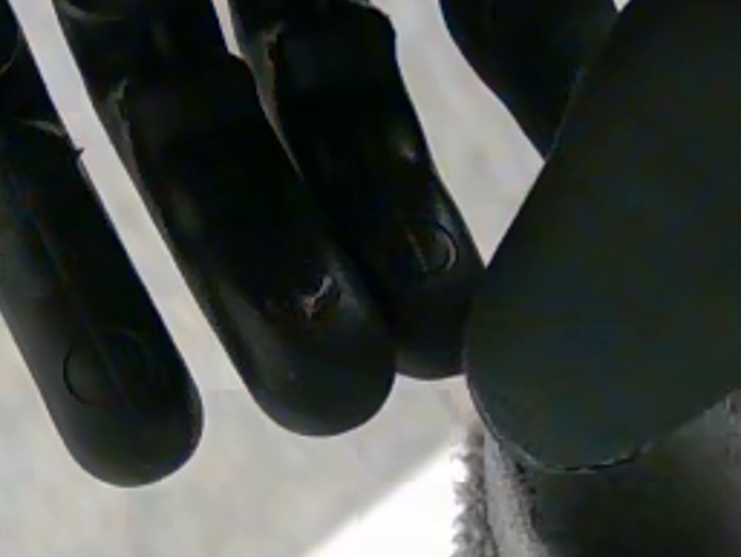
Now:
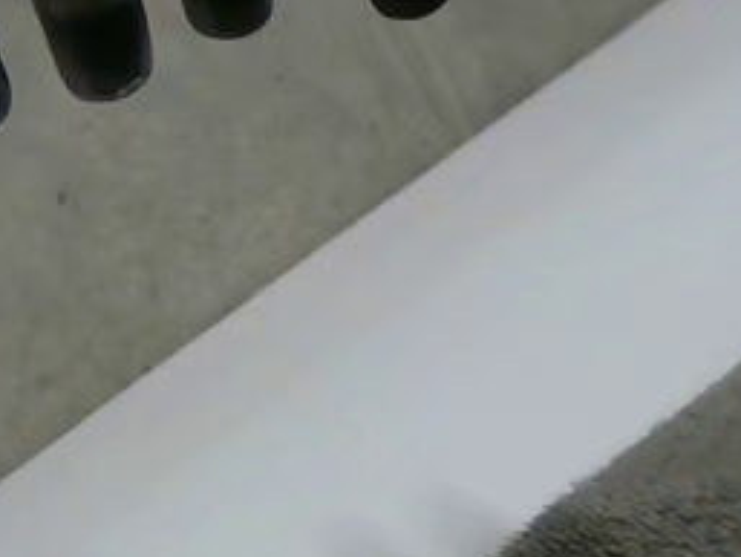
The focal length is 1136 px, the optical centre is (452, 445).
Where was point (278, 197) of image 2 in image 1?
[314, 485]
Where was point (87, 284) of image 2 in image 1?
out of view
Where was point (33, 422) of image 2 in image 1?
out of view
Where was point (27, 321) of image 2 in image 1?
out of view
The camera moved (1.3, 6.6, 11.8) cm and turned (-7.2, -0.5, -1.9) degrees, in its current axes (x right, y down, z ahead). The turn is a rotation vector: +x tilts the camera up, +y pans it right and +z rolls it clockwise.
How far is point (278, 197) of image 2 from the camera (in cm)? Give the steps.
Match in image 1: (314, 485)
Lens distortion: small
Corrected for the turn = (314, 485) rotated by (7.2, 0.5, 1.9) degrees = (325, 338)
Shift in y = 338 - 197 = 141 px
Pixels from centre = 338 - 445 = -107 px
Depth = (focal length * move down - pixels from centre * move ahead) / shift = (1136 * 6.6 - (-107) * 11.8) / 141 = (7497.6 - (-1262.6)) / 141 = 8760.2 / 141 = 62.1 cm
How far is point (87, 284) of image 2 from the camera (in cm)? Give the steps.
Match in image 1: out of view, so can't triangulate
Estimated depth ~ 59.4 cm
